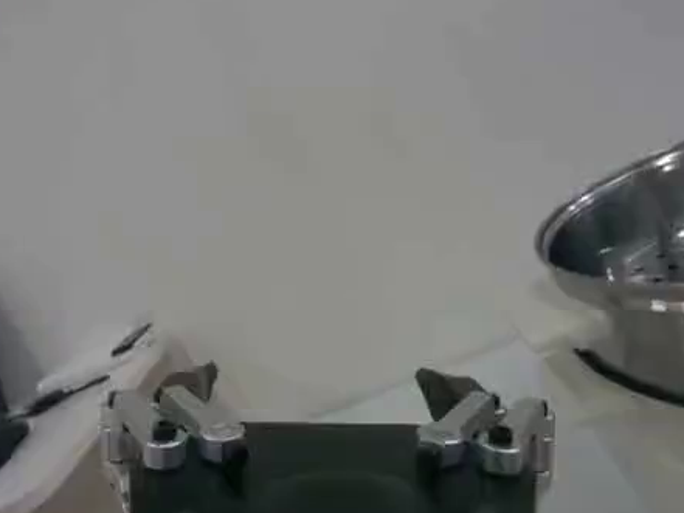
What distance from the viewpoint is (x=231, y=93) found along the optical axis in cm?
68.2

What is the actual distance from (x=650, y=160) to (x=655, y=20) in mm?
263

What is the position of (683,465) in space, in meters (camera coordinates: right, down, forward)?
(0.201, 0.124, 0.319)

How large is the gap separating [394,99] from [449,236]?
19.4cm

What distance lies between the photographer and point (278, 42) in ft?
2.175

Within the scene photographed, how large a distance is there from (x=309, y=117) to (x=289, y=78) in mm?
57

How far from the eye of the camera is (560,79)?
0.638 meters

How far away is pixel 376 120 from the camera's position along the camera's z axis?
67.8 cm

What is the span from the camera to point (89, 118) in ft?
2.304

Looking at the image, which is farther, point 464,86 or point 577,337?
point 464,86

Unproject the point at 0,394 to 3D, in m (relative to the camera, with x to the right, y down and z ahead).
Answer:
(-0.520, 0.211, 0.735)

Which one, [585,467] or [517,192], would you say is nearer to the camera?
[585,467]

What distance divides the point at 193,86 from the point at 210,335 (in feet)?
1.179

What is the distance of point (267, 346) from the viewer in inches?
29.67

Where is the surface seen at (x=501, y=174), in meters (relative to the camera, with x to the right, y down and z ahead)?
(0.205, -0.107, 0.682)

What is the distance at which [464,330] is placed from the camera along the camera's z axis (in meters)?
0.730

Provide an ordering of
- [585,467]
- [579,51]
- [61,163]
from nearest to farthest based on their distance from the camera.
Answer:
1. [585,467]
2. [579,51]
3. [61,163]

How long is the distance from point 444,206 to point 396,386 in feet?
0.859

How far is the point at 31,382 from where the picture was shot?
30.57 inches

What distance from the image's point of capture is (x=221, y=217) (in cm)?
72.1

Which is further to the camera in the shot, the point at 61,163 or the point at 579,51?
the point at 61,163

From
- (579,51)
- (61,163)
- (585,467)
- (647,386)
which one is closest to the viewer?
(647,386)

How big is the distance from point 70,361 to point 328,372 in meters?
0.401
